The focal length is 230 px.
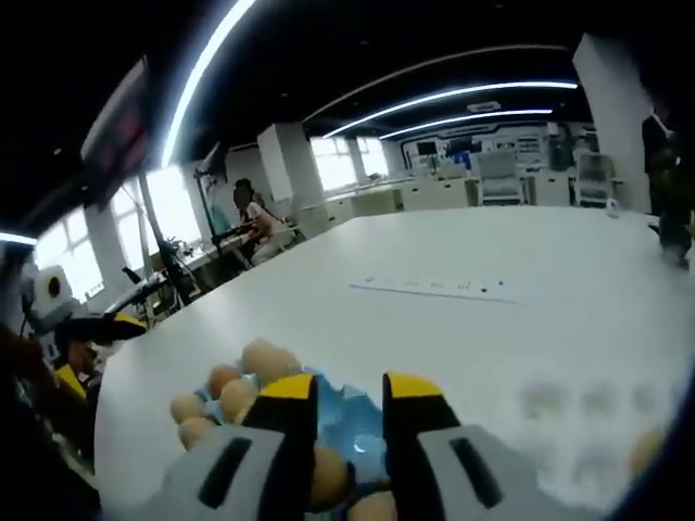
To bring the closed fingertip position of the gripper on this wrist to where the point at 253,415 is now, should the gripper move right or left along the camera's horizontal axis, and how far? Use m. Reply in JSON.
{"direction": "left", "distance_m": 0.044}

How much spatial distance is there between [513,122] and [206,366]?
7402 millimetres

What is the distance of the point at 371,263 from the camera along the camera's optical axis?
48.2cm

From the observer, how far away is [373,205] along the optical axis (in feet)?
10.397

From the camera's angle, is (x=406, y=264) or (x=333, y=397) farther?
(x=406, y=264)

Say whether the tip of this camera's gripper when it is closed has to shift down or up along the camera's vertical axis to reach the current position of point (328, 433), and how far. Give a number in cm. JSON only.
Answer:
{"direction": "down", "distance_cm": 5.5}

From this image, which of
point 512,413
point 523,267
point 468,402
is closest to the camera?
point 512,413

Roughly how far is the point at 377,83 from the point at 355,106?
111.6 cm

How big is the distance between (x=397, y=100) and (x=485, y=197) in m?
3.436

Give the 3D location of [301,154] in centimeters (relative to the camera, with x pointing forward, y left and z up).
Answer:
(397.6, 95.9, 221.8)

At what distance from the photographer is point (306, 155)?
4077 mm

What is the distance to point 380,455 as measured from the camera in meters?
0.102

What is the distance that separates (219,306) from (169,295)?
1.844 meters

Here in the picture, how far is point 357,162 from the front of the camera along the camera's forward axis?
5682 millimetres

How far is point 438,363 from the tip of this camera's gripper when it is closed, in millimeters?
103

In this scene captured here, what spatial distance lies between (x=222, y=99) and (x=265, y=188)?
244.3 centimetres

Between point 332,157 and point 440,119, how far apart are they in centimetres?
312.3

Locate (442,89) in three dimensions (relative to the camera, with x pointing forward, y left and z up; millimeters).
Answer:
(3197, -1814, 3543)

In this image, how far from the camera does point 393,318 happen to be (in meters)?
0.281

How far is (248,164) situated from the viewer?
4.237 metres

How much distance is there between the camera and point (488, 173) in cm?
177.9

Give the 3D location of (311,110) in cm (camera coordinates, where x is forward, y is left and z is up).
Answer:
(362.7, 77.2, 309.6)

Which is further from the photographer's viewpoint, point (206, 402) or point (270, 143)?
point (270, 143)

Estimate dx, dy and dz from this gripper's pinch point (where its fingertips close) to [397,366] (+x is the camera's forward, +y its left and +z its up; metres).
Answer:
(0.077, -0.035, -0.040)

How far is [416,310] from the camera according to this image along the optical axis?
0.926 ft

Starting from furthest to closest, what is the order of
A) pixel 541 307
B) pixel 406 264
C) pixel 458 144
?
pixel 458 144, pixel 406 264, pixel 541 307

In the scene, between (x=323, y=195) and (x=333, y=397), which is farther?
(x=323, y=195)
